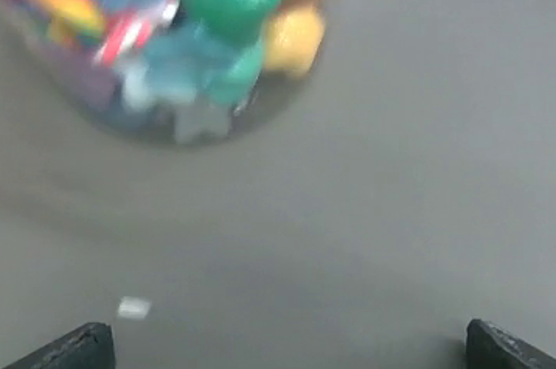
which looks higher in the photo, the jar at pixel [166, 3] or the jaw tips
The jar at pixel [166, 3]
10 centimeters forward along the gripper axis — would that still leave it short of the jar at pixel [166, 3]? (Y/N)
N
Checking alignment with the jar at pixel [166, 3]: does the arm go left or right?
Left
